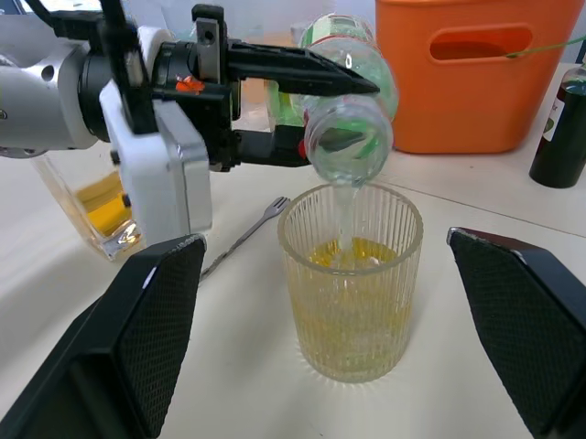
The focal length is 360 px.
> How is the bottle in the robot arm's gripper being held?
Tipped over, pouring
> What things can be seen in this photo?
There is a robot arm with a gripper, a clear bottle, a ribbed cup, a fork, an orange bin, a dark bottle and a clear container with something yellow in it.
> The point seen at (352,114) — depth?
about 6.2 in
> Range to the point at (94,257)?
about 12.0 in
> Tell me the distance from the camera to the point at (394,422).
about 7.2 in
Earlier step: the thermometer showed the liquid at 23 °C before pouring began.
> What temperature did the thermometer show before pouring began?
The thermometer showed 23 °C.
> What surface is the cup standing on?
The cup is standing on a white tabletop.
